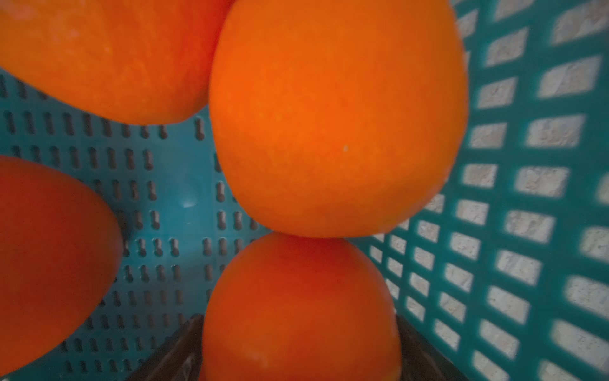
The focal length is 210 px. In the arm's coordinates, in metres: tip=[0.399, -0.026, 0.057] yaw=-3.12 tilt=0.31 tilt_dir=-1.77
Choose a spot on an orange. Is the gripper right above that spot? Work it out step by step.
Orange: pixel (339, 82)
Where the gripper would land: (294, 271)
Gap right in the picture: about 0.006 m
Gap up in the picture: about 0.081 m
Picture right, in the arm's axes = (cos(yaw), sin(yaw)) = (cos(-3.12), sin(-3.12)) = (-1.000, -0.022)
Picture up, in the arm's axes = (-sin(yaw), cos(yaw)) = (0.022, -1.000)
Move = gap right * picture right + gap up * picture up = 0.006 * (-1.000, -0.022) + 0.081 * (0.022, -1.000) = (-0.004, -0.081) m
New position = tip + move = (0.399, -0.026) + (-0.004, -0.081) = (0.395, -0.107) m
Length of the move = sqrt((-0.004)^2 + (-0.081)^2) = 0.081 m
Lined up (within 0.02 m)? 0.081 >= 0.02, so no
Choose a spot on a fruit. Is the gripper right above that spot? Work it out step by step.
Fruit: pixel (60, 233)
Where the gripper would land: (294, 271)
Gap right in the picture: about -0.090 m
Gap up in the picture: about 0.039 m
Picture right, in the arm's axes = (cos(yaw), sin(yaw)) = (cos(-3.12), sin(-3.12)) = (-1.000, -0.022)
Picture up, in the arm's axes = (-sin(yaw), cos(yaw)) = (0.022, -1.000)
Move = gap right * picture right + gap up * picture up = -0.090 * (-1.000, -0.022) + 0.039 * (0.022, -1.000) = (0.091, -0.037) m
New position = tip + move = (0.399, -0.026) + (0.091, -0.037) = (0.490, -0.063) m
Length of the move = sqrt(0.091^2 + (-0.037)^2) = 0.098 m
Lined up (within 0.02 m)? 0.098 >= 0.02, so no
